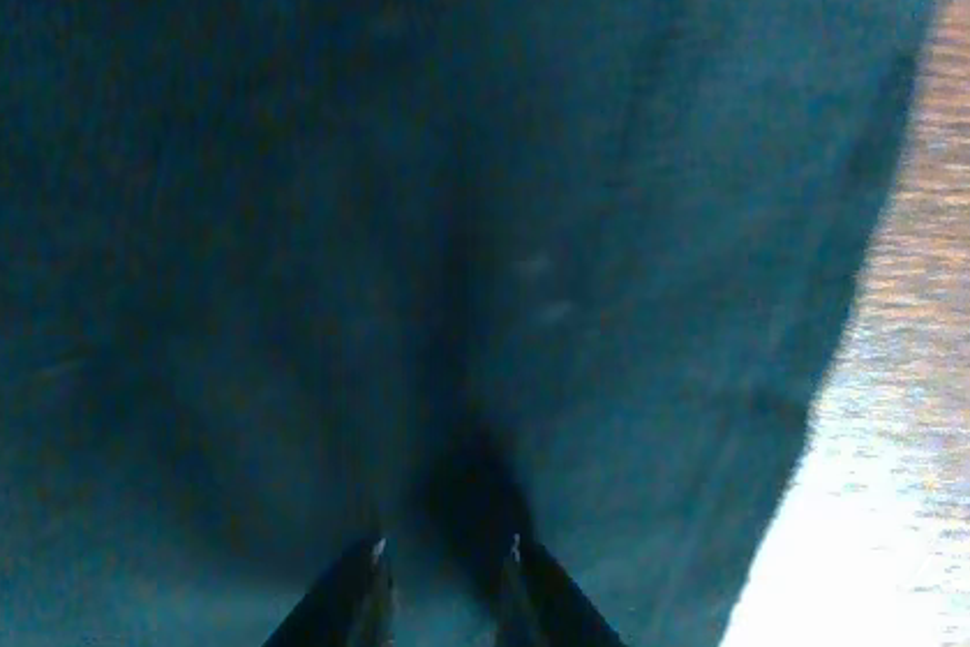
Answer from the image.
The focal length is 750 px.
TCP lateral offset to the dark fabric at (239, 188) - left by 1 in
range to the dark fabric at (239, 188) - 4 in
